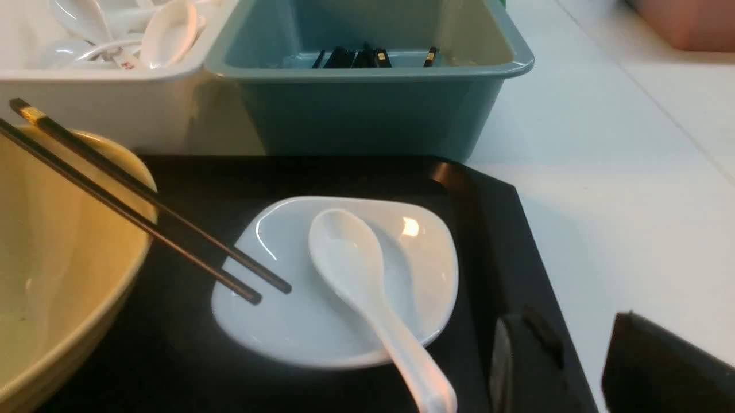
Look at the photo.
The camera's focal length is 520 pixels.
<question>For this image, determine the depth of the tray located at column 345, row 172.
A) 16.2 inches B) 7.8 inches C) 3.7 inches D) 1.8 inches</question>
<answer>A) 16.2 inches</answer>
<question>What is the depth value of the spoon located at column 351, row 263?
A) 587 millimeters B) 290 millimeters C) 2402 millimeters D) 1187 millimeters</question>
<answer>B) 290 millimeters</answer>
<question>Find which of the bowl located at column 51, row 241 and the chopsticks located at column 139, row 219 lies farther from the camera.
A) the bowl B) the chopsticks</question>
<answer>A) the bowl</answer>
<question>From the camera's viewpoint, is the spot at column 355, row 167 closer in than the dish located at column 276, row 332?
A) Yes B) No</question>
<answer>B) No</answer>
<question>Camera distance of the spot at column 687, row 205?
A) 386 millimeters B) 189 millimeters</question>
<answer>A) 386 millimeters</answer>
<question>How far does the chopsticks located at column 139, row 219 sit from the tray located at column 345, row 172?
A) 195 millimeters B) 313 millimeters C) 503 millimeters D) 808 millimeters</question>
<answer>A) 195 millimeters</answer>
